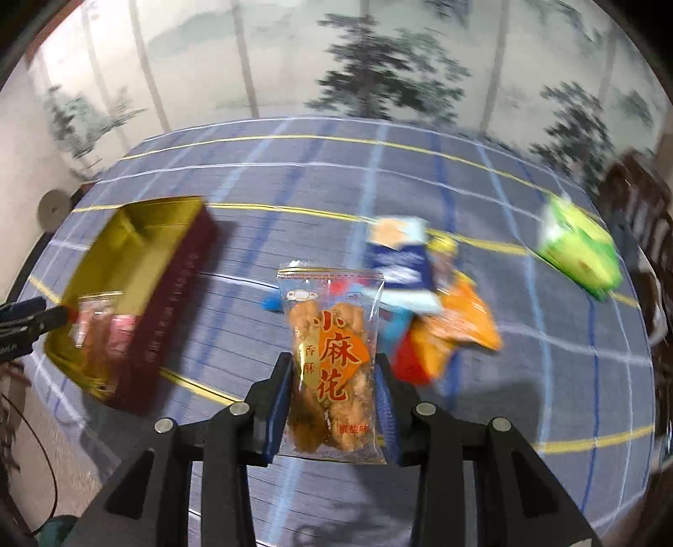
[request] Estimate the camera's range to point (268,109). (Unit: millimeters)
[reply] About 902 mm.
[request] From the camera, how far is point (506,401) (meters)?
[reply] About 0.168 m.
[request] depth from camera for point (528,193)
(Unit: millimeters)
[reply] About 331 mm.
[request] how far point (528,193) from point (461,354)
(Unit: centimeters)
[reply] About 34.9 cm.
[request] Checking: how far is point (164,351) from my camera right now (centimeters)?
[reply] About 20.2 cm.
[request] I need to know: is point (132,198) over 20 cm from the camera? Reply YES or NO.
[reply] YES.
